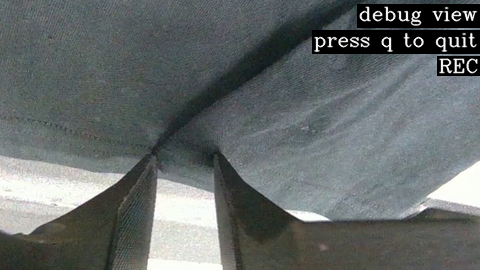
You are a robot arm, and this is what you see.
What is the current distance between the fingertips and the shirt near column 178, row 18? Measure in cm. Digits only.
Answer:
6.4
